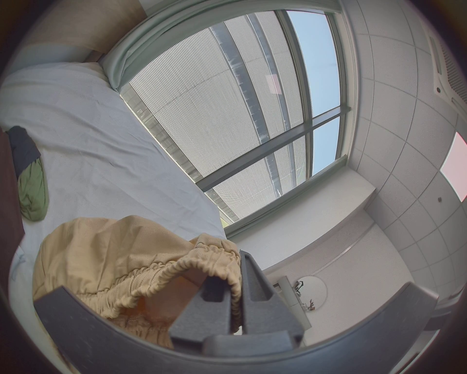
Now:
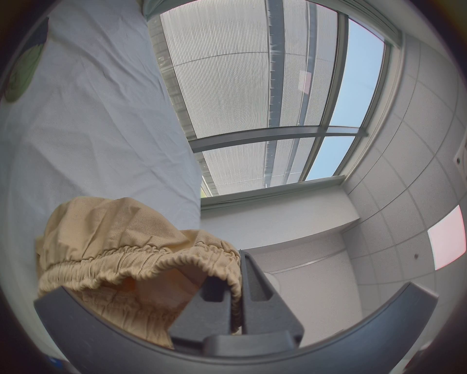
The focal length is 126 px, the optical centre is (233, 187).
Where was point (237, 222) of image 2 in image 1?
[265, 238]
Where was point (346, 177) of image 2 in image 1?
[347, 155]
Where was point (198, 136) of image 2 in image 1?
[204, 176]
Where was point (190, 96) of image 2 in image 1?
[184, 145]
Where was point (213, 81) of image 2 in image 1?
[199, 126]
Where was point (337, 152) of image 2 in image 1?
[331, 136]
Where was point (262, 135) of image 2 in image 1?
[259, 154]
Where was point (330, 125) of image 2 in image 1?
[314, 116]
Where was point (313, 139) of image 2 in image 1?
[303, 136]
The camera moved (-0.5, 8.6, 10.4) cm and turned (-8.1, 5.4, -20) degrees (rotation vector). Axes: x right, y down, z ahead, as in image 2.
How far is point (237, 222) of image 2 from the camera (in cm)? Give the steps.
Same point in image 1: (265, 238)
Lens distortion: small
Without the rotation = (265, 238) rotated by (8.1, -5.4, 20) degrees = (237, 223)
Shift in y = 223 - 222 = 1 px, too small to triangulate
Depth ≈ 197.8 cm
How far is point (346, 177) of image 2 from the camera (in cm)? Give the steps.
Same point in image 1: (347, 155)
Lens distortion: too large to triangulate
Depth ≈ 200.2 cm
